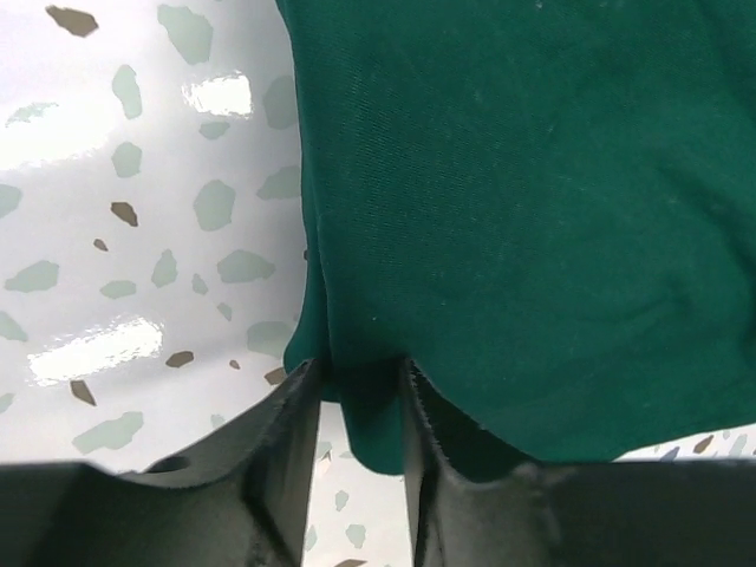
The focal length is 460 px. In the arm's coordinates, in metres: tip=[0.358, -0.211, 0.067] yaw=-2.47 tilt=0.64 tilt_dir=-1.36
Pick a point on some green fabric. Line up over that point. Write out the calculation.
Green fabric: pixel (528, 171)
Going straight down, the gripper lands at: (357, 359)
Error right in the image ≈ 0.059 m
Error up in the image ≈ 0.060 m
Image right, in the arm's axes = (cos(yaw), sin(yaw)) = (cos(-2.47), sin(-2.47)) = (-0.783, -0.622)
Image up, in the arm's axes = (-sin(yaw), cos(yaw)) = (0.622, -0.783)
Move = error right × image right + error up × image up = 0.059 × (-0.783, -0.622) + 0.060 × (0.622, -0.783) = (-0.009, -0.084) m
Target = tip + move = (0.358, -0.211) + (-0.009, -0.084) = (0.349, -0.295) m
Distance to move = √((-0.009)² + (-0.084)²) = 0.084 m
Lined up before moving (within 0.02 m)? 0.084 ≥ 0.02, so no
